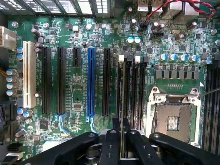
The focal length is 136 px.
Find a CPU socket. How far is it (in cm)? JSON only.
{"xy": [173, 120], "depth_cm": 19.0}
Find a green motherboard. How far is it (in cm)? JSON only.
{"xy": [69, 130], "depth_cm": 19.2}
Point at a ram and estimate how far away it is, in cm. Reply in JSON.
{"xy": [121, 103], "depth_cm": 18.7}
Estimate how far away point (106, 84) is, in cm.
18.4
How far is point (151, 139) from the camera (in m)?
0.101
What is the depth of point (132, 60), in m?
0.183
